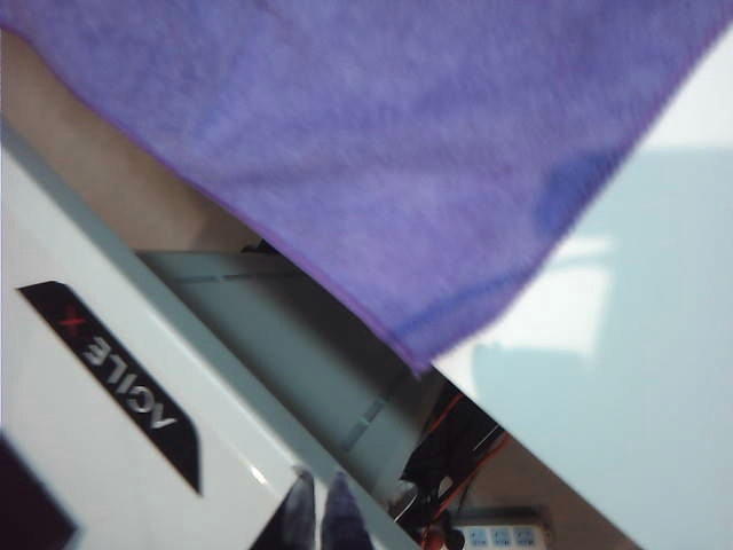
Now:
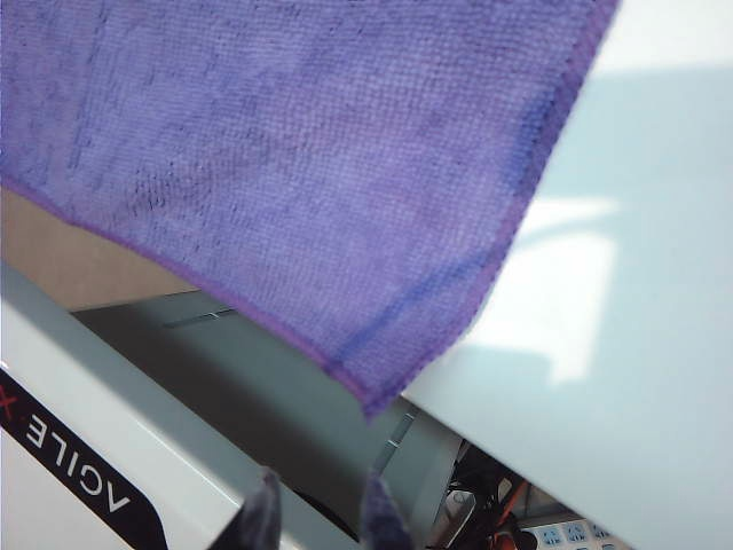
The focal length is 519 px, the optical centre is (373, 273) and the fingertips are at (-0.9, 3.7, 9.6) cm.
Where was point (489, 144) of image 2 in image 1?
[541, 195]
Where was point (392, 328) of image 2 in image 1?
[437, 312]
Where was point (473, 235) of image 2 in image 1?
[515, 256]
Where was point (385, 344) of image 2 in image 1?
[429, 323]
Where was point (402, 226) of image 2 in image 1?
[462, 239]
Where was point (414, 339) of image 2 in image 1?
[453, 323]
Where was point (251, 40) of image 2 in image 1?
[376, 80]
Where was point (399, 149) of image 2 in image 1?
[474, 184]
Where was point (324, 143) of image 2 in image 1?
[417, 167]
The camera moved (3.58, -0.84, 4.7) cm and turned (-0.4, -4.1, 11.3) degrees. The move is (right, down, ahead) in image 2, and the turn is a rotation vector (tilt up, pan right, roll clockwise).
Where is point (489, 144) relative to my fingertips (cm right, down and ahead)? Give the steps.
Match in image 1: (541, 195)
Lens distortion: small
With the camera's turn undone = (541, 195) rotated by (0.4, 4.1, -11.3) degrees = (563, 153)
Disparity in x = 563 - 489 = 74 px
Pixels from centre = 563 - 373 = 190 px
Depth = (focal length · move right - pixels from centre · move ahead) / disparity = (519 · 3.58 - 190 · 4.7) / 74 = (1858.02 - 893) / 74 = 965.02 / 74 = 13.0 cm
Right of the camera = (x - centre x) · depth / focal length = (489 - 373) · 13.0 / 519 = 2.9 cm
Down from the camera = (y - centre y) · depth / focal length = (144 - 273) · 13.0 / 519 = -3.2 cm
Offset = (right, down, depth) - fingertips = (2.9, -3.2, 13.0) - (-0.9, 3.7, 9.6) = (3.8, -6.9, 3.4) cm
Between the fingers? no
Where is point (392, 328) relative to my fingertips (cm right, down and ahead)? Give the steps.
Match in image 1: (437, 312)
Lens distortion: small
With the camera's turn undone = (437, 312) rotated by (0.4, 4.1, -11.3) degrees = (481, 292)
Disparity in x = 481 - 392 = 89 px
Pixels from centre = 481 - 373 = 108 px
Depth = (focal length · move right - pixels from centre · move ahead) / disparity = (519 · 3.58 - 108 · 4.7) / 89 = (1858.02 - 507.6) / 89 = 1350.42 / 89 = 15.2 cm
Right of the camera = (x - centre x) · depth / focal length = (392 - 373) · 15.2 / 519 = 0.6 cm
Down from the camera = (y - centre y) · depth / focal length = (328 - 273) · 15.2 / 519 = 1.6 cm
Offset = (right, down, depth) - fingertips = (0.6, 1.6, 15.2) - (-0.9, 3.7, 9.6) = (1.5, -2.1, 5.6) cm
Between the fingers? no
